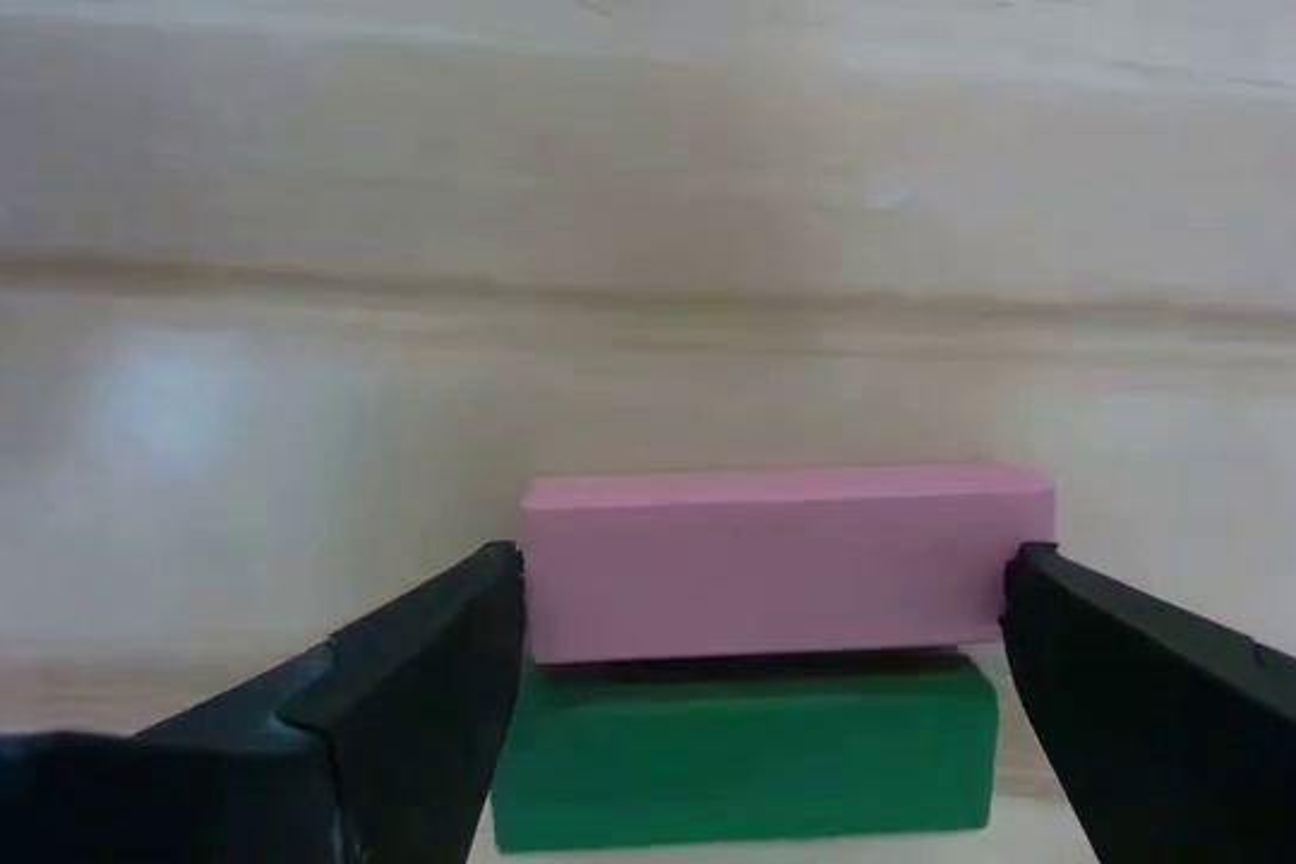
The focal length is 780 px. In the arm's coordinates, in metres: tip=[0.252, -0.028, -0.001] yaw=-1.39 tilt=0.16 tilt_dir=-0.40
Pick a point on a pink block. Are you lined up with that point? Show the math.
Pink block: pixel (786, 558)
Spot straight below the gripper: (767, 575)
Offset right in the image ≈ 0.002 m
Offset up in the image ≈ 0.004 m
Image right, in the arm's axes = (cos(yaw), sin(yaw)) = (cos(-1.39), sin(-1.39)) = (0.180, -0.984)
Image up, in the arm's axes = (-sin(yaw), cos(yaw)) = (0.984, 0.180)
Move = offset right × image right + offset up × image up = 0.002 × (0.180, -0.984) + 0.004 × (0.984, 0.180) = (0.004, -0.001) m
Target = tip + move = (0.252, -0.028) + (0.004, -0.001) = (0.256, -0.029) m
Distance to move = √(0.004² + (-0.001)²) = 0.004 m
Lined up (within 0.02 m)? 0.004 < 0.02, so yes
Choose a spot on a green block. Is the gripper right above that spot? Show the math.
Green block: pixel (738, 750)
Spot straight below the gripper: (767, 575)
Offset right in the image ≈ -0.004 m
Offset up in the image ≈ -0.025 m
Image right, in the arm's axes = (cos(yaw), sin(yaw)) = (cos(-1.39), sin(-1.39)) = (0.180, -0.984)
Image up, in the arm's axes = (-sin(yaw), cos(yaw)) = (0.984, 0.180)
Move = offset right × image right + offset up × image up = -0.004 × (0.180, -0.984) + (-0.025) × (0.984, 0.180) = (-0.025, -0.001) m
Target = tip + move = (0.252, -0.028) + (-0.025, -0.001) = (0.227, -0.029) m
Distance to move = √((-0.025)² + (-0.001)²) = 0.025 m
Lined up (within 0.02 m)? 0.025 ≥ 0.02, so no
